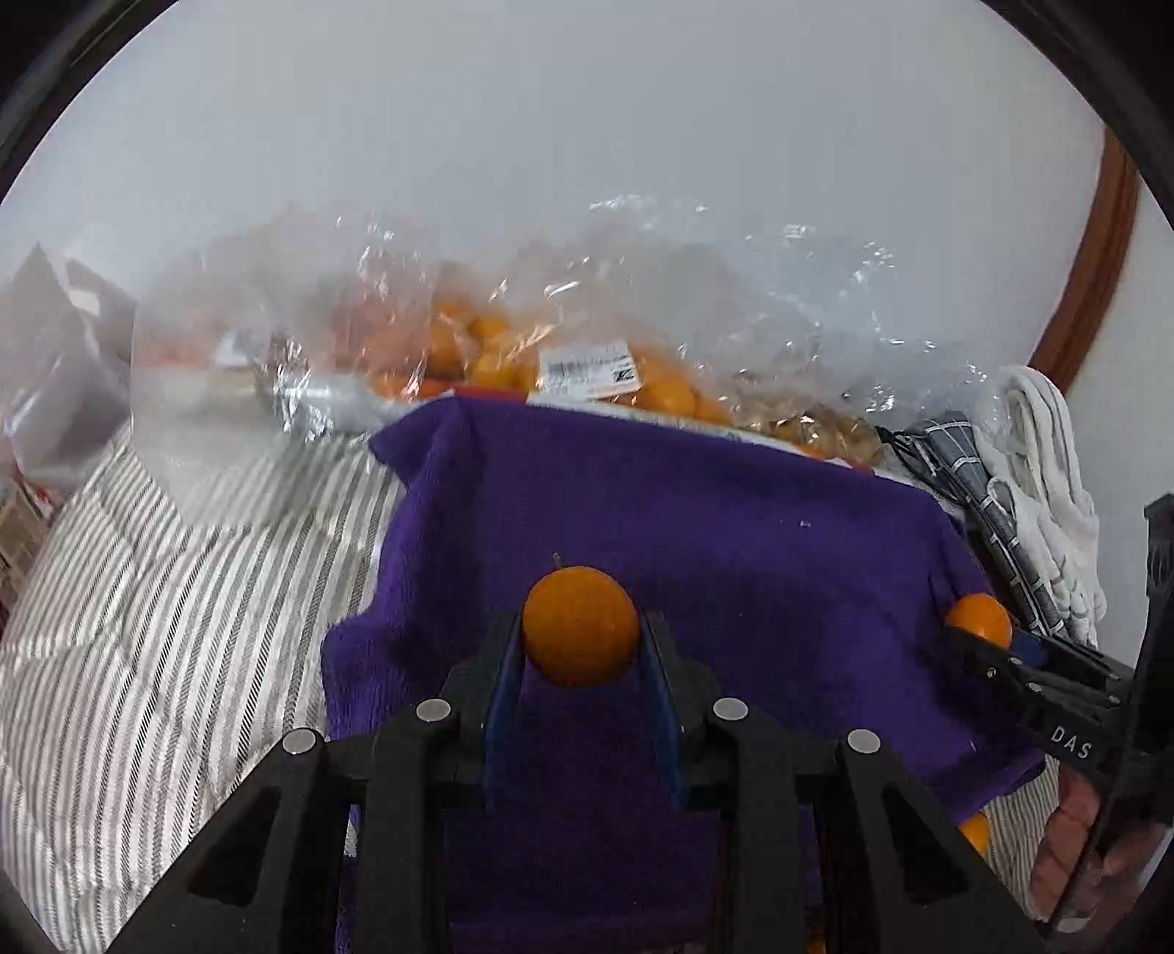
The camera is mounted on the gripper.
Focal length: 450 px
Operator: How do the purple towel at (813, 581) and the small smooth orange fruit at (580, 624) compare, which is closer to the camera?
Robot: the small smooth orange fruit
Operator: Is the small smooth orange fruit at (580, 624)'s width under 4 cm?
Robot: yep
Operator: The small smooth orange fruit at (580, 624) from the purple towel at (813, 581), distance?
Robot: 16.0 cm
